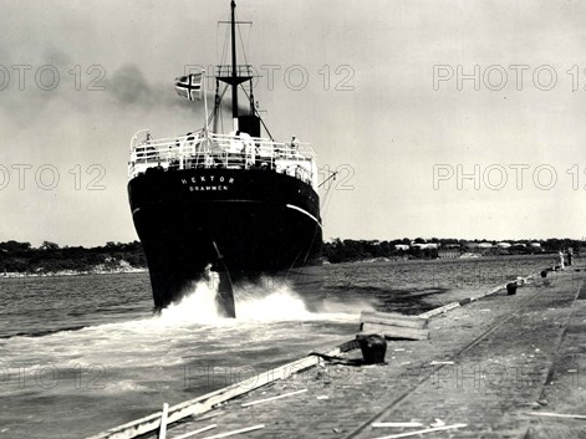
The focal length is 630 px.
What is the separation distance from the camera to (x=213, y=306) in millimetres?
24544

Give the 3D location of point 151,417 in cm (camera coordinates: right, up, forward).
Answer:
(-172, -240, 765)

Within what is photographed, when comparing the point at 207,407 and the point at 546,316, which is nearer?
the point at 207,407

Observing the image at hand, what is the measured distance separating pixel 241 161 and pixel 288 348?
1056 cm

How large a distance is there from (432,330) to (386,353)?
15.8 ft

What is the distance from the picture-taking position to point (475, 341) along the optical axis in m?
14.4

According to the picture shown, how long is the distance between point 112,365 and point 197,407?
8.87m

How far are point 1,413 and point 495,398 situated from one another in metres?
8.57

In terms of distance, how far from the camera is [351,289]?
58.0m

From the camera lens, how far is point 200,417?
823 cm

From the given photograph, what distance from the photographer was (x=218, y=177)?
77.3 feet

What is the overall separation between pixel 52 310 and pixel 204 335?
25.6m

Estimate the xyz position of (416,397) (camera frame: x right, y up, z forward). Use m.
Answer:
(1.70, -2.46, 8.65)

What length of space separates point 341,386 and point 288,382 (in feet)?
3.30

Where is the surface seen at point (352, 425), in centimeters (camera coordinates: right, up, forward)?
(69, -240, 727)

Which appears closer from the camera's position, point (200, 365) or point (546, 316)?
point (200, 365)

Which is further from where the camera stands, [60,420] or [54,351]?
[54,351]

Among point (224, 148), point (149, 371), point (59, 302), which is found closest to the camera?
point (149, 371)

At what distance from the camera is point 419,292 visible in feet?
160

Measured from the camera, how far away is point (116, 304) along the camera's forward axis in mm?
47458

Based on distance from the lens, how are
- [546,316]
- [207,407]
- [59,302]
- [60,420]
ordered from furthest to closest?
[59,302], [546,316], [60,420], [207,407]

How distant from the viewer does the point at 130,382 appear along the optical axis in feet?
45.4

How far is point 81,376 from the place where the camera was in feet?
48.9
